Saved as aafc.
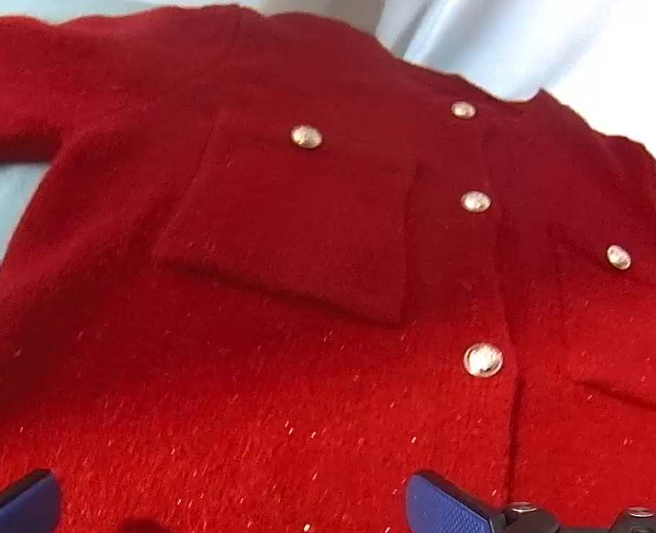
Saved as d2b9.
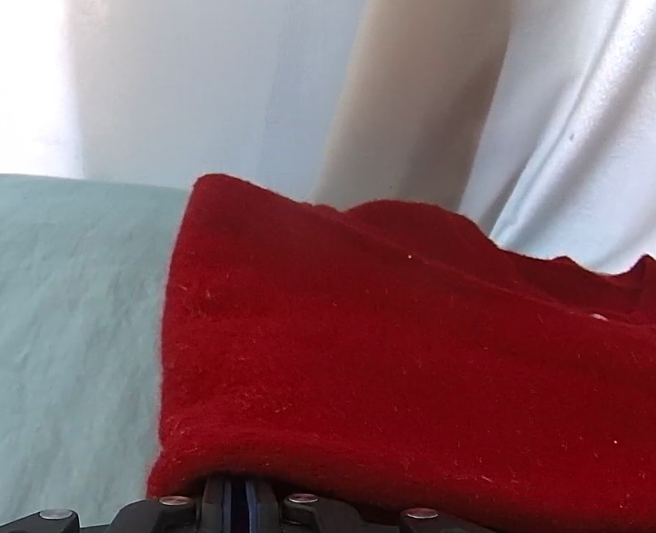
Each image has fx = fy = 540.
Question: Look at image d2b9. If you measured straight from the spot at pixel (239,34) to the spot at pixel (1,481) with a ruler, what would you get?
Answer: Somewhere around 29.5 cm.

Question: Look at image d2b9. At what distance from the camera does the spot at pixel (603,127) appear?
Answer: Looks like 36.5 cm.

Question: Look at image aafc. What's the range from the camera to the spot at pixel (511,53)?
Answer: Depth: 50.1 cm.

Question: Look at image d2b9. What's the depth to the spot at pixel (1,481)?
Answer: Roughly 17.3 cm.

